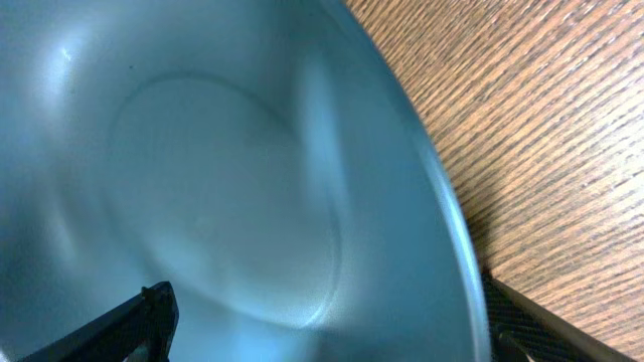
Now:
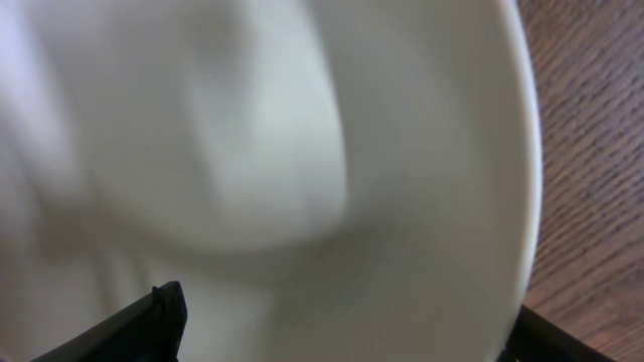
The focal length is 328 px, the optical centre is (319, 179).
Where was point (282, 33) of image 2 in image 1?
out of view
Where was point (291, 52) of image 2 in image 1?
out of view
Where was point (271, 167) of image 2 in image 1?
out of view
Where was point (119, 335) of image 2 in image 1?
on the gripper
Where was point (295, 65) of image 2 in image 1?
out of view
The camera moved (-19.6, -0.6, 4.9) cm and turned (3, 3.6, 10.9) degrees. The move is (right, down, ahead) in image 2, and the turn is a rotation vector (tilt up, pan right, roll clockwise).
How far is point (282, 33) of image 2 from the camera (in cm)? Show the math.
Same point in image 1: out of view, so can't triangulate
Estimated depth ≈ 10.3 cm
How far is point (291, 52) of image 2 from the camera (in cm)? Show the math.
Same point in image 1: out of view, so can't triangulate
Estimated depth ≈ 10.4 cm
